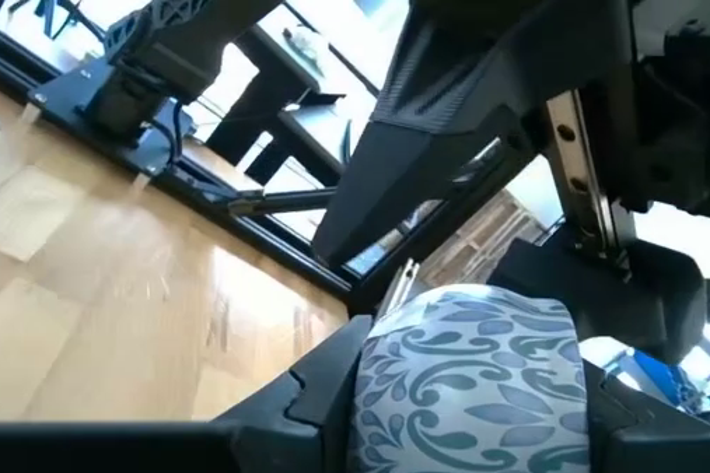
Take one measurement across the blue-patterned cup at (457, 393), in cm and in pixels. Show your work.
Actual size ≈ 3.6 cm
Opposite edges: (354, 393), (586, 393)
Size in pixels = 586 - 354 = 232 px
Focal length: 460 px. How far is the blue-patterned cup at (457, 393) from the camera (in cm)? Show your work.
Distance = focal length · actual size / size in pixels = 460 · 3.6 / 232 = 7.1 cm
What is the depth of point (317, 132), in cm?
89.4
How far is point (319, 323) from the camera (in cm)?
55.1
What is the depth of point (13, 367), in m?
0.265
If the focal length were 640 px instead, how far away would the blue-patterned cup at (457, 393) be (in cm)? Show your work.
Distance = focal length · actual size / size in pixels = 640 · 3.6 / 232 = 9.9 cm
